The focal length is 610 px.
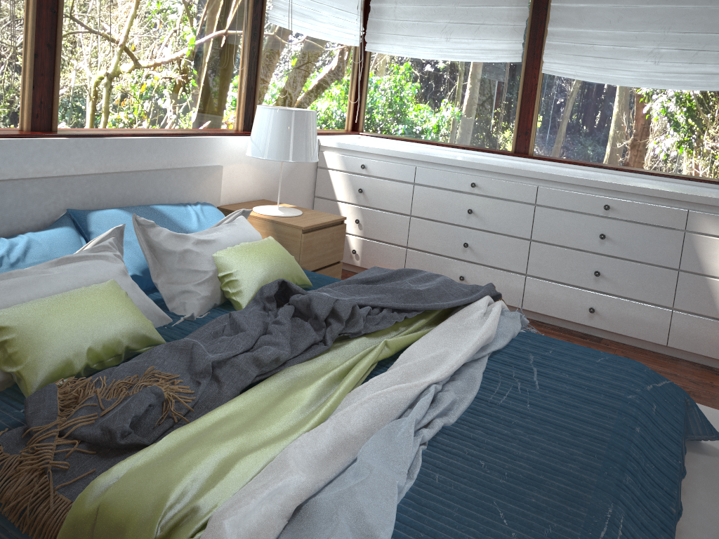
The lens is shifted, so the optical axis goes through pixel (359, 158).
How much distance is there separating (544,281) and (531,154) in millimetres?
1034

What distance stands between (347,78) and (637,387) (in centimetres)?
319

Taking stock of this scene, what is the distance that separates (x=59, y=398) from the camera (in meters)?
1.59

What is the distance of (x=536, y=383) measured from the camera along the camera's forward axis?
2085mm

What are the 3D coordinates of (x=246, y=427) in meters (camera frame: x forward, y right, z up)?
(1.48, -0.27, -0.65)

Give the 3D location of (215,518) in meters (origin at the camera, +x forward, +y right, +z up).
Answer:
(1.12, -0.26, -0.66)

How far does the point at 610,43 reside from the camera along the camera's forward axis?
391 centimetres

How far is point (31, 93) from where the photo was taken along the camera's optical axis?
8.40ft

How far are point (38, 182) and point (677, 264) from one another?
309cm

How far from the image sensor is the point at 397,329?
2.28 m

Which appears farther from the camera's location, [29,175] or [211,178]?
[211,178]

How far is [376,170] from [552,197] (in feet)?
3.78

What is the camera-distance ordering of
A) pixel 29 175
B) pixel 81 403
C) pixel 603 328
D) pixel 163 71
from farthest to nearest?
pixel 603 328 → pixel 163 71 → pixel 29 175 → pixel 81 403

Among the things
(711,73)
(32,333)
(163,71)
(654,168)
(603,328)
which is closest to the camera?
(32,333)

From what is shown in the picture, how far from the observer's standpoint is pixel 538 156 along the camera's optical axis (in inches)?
167

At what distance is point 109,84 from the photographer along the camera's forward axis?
2.91m

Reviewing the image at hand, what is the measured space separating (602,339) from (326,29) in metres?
2.68

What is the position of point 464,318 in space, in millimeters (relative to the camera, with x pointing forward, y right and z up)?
(2446, 419, -639)

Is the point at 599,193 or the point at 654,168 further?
the point at 654,168

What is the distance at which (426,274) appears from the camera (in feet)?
9.08

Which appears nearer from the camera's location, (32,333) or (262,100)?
(32,333)

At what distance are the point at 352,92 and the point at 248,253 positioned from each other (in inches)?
98.4

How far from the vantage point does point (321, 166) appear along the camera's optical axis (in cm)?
429
